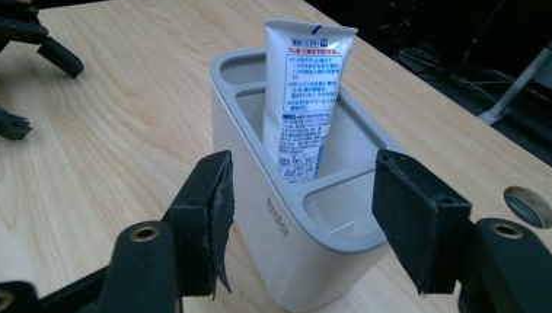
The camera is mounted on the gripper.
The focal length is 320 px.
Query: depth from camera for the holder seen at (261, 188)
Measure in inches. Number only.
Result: 6.5
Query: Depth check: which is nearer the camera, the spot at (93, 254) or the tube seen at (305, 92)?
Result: tube seen at (305, 92)
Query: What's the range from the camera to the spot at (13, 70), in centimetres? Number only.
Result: 33.2
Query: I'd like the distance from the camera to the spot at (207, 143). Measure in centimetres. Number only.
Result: 30.7
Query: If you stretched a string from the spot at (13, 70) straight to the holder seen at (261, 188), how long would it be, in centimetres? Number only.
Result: 33.5
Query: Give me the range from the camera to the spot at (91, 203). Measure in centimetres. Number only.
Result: 24.9
